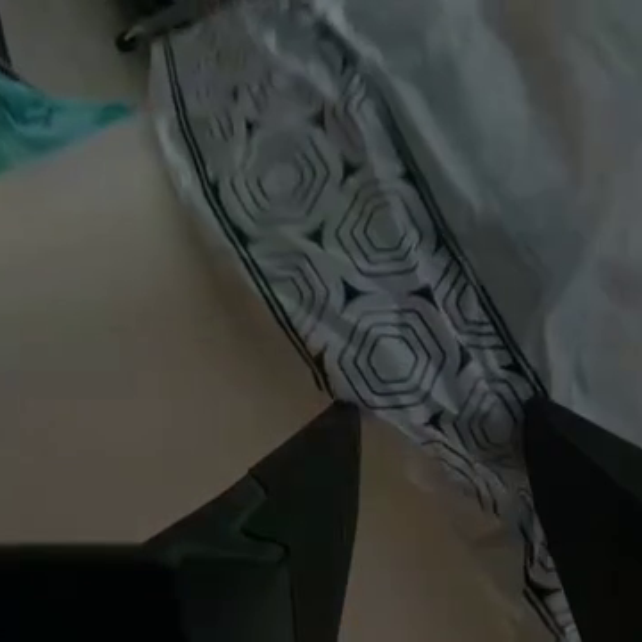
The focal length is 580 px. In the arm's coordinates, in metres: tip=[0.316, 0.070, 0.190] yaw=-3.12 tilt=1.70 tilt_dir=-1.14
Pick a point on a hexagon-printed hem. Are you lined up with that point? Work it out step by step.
Hexagon-printed hem: at (391, 339)
Going straight down, the gripper lands at: (447, 427)
Gap right in the picture ≈ -0.019 m
Gap up in the picture ≈ -0.003 m
Picture right, in the arm's axes = (cos(yaw), sin(yaw)) = (cos(-3.12), sin(-3.12)) = (-1.000, -0.022)
Picture up, in the arm's axes = (-sin(yaw), cos(yaw)) = (0.022, -1.000)
Move = gap right × picture right + gap up × picture up = -0.019 × (-1.000, -0.022) + (-0.003) × (0.022, -1.000) = (0.019, 0.003) m
New position = tip + move = (0.316, 0.070) + (0.019, 0.003) = (0.335, 0.073) m
Distance to move = √(0.019² + 0.003²) = 0.019 m
Lined up (within 0.02 m)? 0.019 < 0.02, so yes
